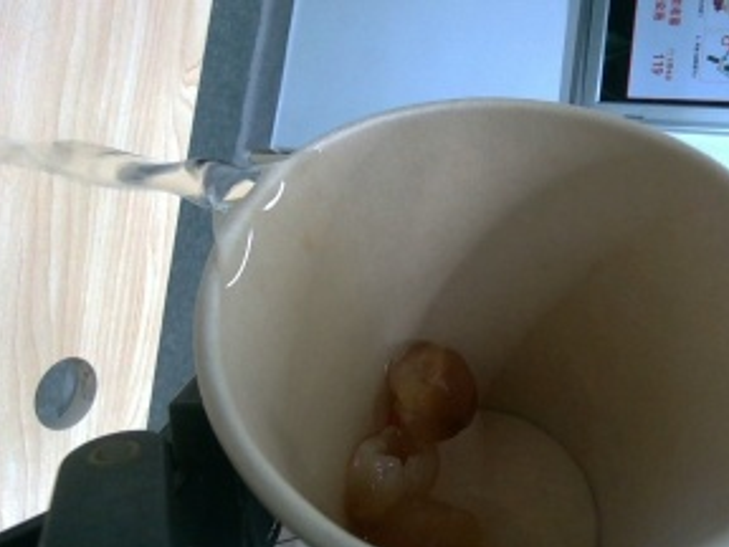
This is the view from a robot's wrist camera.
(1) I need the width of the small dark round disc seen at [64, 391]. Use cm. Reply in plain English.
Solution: Just about 4.0cm.
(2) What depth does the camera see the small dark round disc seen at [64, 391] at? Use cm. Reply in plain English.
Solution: The camera is 37.2cm from the small dark round disc seen at [64, 391].
